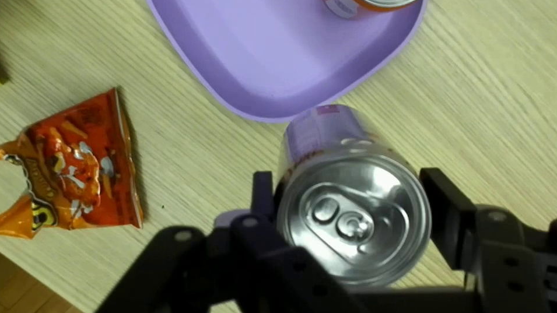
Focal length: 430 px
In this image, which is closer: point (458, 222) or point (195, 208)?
Should be point (458, 222).
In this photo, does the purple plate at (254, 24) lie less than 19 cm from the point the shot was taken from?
No
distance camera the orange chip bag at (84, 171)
About 33 cm.
